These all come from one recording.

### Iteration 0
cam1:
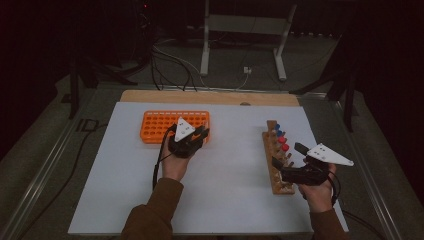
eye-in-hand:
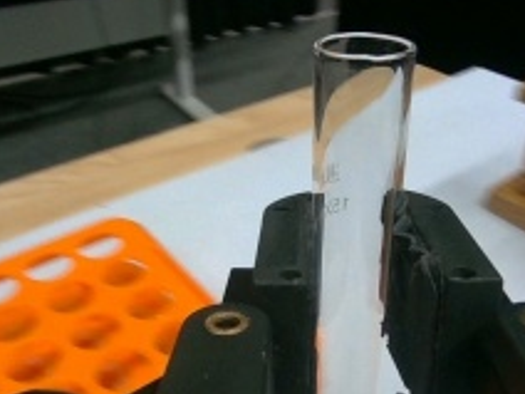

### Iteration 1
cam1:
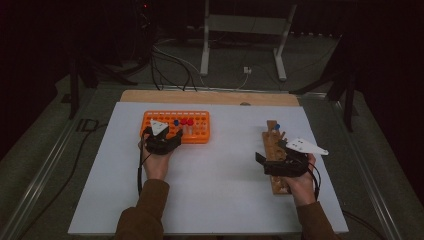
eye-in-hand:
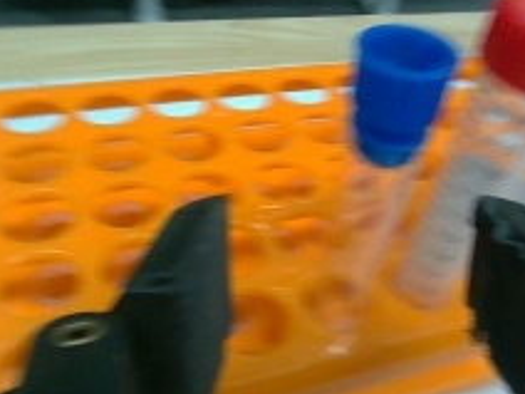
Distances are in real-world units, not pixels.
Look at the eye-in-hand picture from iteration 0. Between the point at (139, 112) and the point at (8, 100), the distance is 0.46 meters.
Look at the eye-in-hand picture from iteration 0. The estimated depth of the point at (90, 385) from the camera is 0.18 meters.
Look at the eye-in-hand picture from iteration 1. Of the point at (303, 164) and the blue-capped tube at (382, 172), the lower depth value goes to the blue-capped tube at (382, 172).
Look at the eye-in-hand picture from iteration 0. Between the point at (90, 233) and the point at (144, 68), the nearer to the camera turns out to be the point at (90, 233).
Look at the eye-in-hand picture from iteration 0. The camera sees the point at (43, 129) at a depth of 1.74 meters.
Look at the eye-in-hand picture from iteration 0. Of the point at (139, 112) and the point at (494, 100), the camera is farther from the point at (139, 112).
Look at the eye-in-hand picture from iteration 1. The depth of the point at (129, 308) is 0.07 meters.
